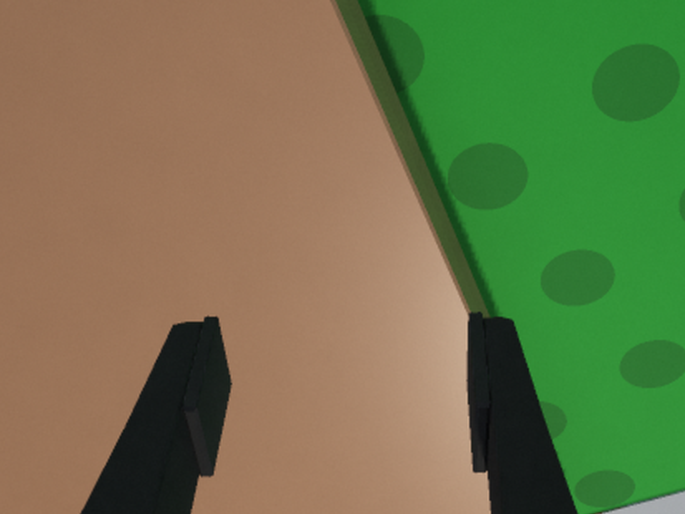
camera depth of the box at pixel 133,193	8.4 in
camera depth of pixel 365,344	9.4 in
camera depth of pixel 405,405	9.9 in
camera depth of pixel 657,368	10.5 in
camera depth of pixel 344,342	9.4 in
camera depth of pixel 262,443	10.5 in
